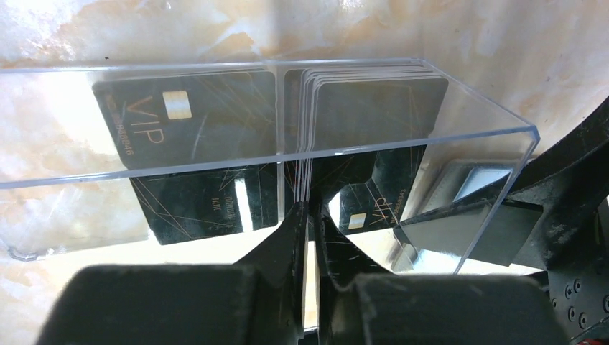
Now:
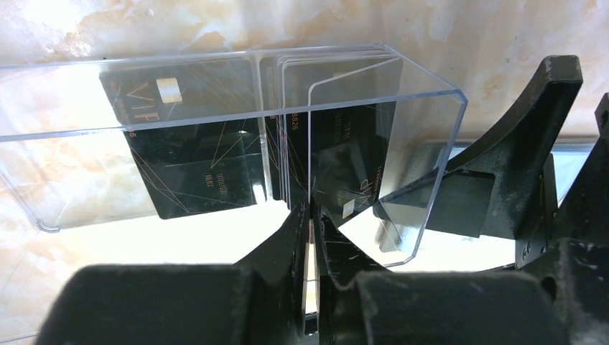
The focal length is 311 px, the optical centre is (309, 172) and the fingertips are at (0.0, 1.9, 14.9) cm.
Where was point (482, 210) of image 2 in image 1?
[520, 240]
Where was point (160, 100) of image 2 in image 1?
[166, 116]
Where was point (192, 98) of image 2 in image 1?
[203, 114]
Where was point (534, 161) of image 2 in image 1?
[593, 196]
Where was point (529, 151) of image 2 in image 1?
[590, 186]
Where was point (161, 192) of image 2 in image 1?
[160, 217]
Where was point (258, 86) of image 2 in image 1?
[280, 102]
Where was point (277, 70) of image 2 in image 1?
[305, 86]
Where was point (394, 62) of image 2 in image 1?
[439, 82]
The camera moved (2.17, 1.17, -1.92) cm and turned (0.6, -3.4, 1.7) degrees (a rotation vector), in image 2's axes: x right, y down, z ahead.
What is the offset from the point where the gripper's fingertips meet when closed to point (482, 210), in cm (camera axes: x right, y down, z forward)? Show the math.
Same point in image 1: (520, 240)
Lens distortion: small
Without the rotation = (520, 240) rotated by (-0.6, 3.4, -1.7) degrees = (551, 240)
Shift in x = 551 - 482 = 69 px
Pixels from centre = 551 - 309 = 242 px
Depth = (focal length * move right - pixels from centre * move ahead) / shift = (311 * 2.17 - 242 * (-1.92)) / 69 = (674.87 - (-464.64)) / 69 = 1139.51 / 69 = 16.5 cm
Right of the camera = (x - centre x) * depth / focal length = (482 - 309) * 16.5 / 311 = 9.2 cm
Down from the camera = (y - centre y) * depth / focal length = (210 - 172) * 16.5 / 311 = 2.0 cm
From the fingertips = (right, down, depth) - fingertips = (9.2, 2.0, 16.5) - (0.0, 1.9, 14.9) = (9.2, 0.1, 1.6) cm
Between the fingers? no
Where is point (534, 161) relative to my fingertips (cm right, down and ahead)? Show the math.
Same point in image 1: (593, 196)
Lens distortion: small
Without the rotation = (593, 196) rotated by (-0.6, 3.4, -1.7) degrees = (630, 192)
Shift in x = 630 - 534 = 96 px
Pixels from centre = 630 - 309 = 321 px
Depth = (focal length * move right - pixels from centre * move ahead) / shift = (311 * 2.17 - 321 * (-1.92)) / 96 = (674.87 - (-616.32)) / 96 = 1291.19 / 96 = 13.4 cm
Right of the camera = (x - centre x) * depth / focal length = (534 - 309) * 13.4 / 311 = 9.7 cm
Down from the camera = (y - centre y) * depth / focal length = (161 - 172) * 13.4 / 311 = -0.5 cm
From the fingertips = (right, down, depth) - fingertips = (9.7, -0.5, 13.4) - (0.0, 1.9, 14.9) = (9.7, -2.4, -1.5) cm
Between the fingers? no
